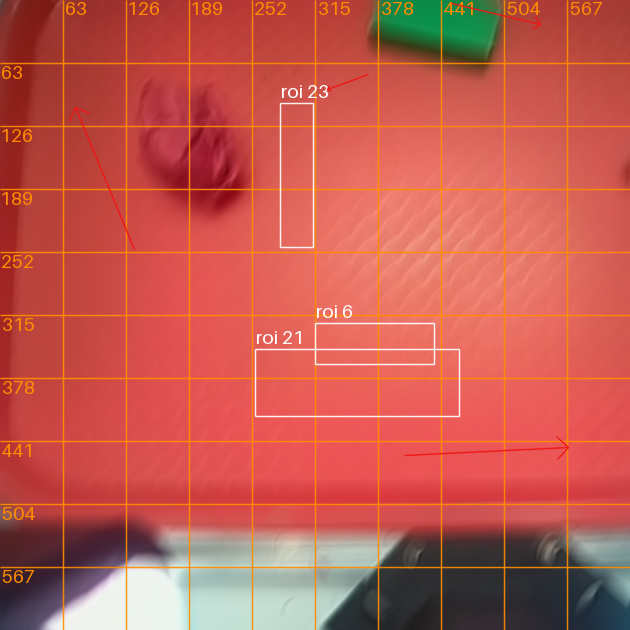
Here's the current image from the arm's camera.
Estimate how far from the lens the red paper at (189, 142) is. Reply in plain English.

In this image, the depth of the red paper at (189, 142) is roughly 29.1cm.

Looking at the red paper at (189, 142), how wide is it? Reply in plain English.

A grasp on the red paper at (189, 142) requires a jaw opening of about 4.2cm.

